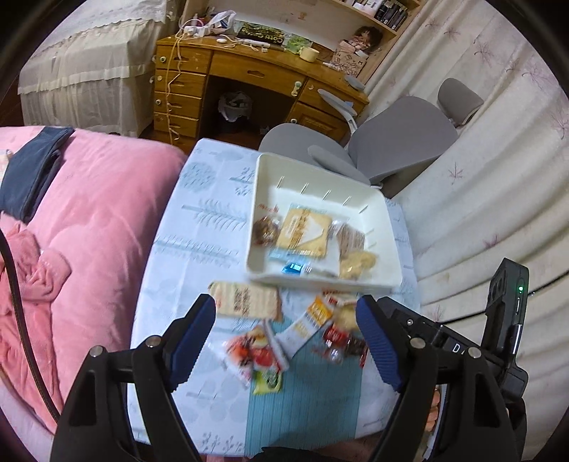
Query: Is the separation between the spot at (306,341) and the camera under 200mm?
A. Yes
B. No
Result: B. No
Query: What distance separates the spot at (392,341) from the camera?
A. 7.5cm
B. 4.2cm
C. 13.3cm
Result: A. 7.5cm
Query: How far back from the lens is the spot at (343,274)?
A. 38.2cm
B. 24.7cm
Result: A. 38.2cm
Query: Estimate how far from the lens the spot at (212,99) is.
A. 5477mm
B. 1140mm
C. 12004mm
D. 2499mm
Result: B. 1140mm
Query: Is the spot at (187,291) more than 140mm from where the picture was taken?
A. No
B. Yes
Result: B. Yes
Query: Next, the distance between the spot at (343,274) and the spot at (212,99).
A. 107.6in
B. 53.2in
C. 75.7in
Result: B. 53.2in
